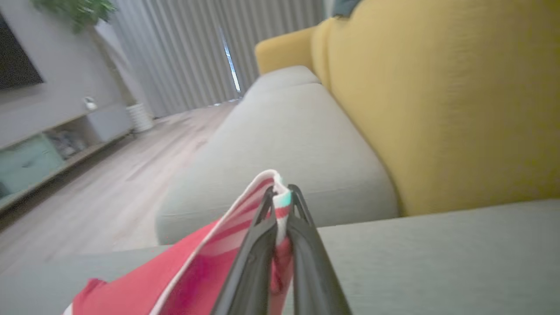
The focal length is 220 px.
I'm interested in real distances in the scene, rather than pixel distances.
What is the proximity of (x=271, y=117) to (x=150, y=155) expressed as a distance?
1705mm

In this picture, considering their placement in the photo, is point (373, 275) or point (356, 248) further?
point (356, 248)

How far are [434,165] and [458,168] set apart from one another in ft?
0.11

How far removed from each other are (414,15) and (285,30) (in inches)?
127.88

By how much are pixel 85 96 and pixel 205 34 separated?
175.4 cm

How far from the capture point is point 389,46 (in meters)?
0.42

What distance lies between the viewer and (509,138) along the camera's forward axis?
29.0cm

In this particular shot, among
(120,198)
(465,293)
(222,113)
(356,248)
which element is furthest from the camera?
(222,113)

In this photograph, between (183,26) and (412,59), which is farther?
(183,26)

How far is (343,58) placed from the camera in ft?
2.83

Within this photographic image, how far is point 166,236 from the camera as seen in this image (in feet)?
1.60

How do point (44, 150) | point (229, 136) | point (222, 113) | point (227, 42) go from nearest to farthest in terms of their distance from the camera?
point (229, 136)
point (44, 150)
point (222, 113)
point (227, 42)

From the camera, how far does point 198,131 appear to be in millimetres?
2335

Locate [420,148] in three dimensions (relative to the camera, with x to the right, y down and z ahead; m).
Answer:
(0.244, -0.046, 0.371)

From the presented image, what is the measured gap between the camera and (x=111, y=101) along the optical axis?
2.83m

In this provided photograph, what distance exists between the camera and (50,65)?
210.6 centimetres

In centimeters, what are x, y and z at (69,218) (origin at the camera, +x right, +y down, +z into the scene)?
(-133.2, 27.7, 131.5)

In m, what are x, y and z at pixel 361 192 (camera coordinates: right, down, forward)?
(0.161, 0.035, 0.426)

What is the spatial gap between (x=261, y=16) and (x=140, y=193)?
286.5 cm

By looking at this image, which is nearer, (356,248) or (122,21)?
(356,248)

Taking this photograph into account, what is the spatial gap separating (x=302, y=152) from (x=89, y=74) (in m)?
3.36

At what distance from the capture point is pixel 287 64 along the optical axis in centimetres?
239.0

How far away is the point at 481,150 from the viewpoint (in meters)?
0.31
